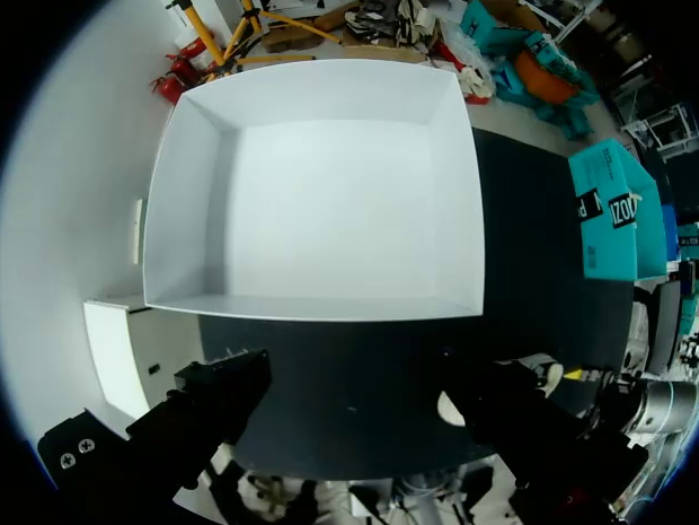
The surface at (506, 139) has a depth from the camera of 0.35 metres.
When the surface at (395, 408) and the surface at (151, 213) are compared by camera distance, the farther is the surface at (395, 408).
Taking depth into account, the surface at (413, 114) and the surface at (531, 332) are 0.44 metres apart.
